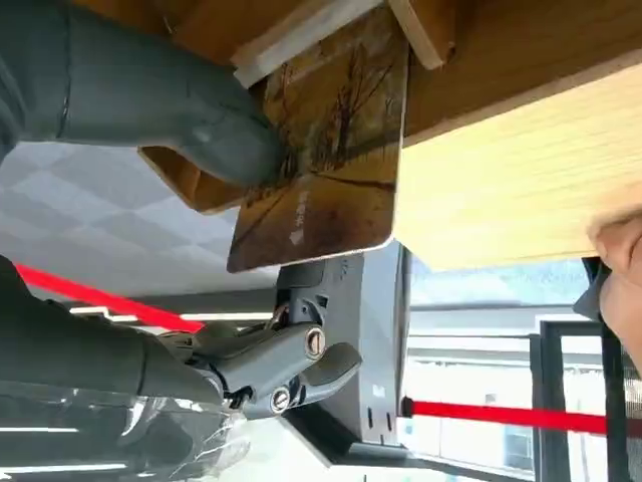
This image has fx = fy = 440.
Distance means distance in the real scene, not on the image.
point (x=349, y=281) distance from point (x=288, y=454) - 1.99m
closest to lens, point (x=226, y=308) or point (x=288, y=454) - point (x=288, y=454)
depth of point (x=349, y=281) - 1.26m
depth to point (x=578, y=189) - 0.36m
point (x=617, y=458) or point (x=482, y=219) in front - point (x=482, y=219)
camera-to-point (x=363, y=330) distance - 1.20m
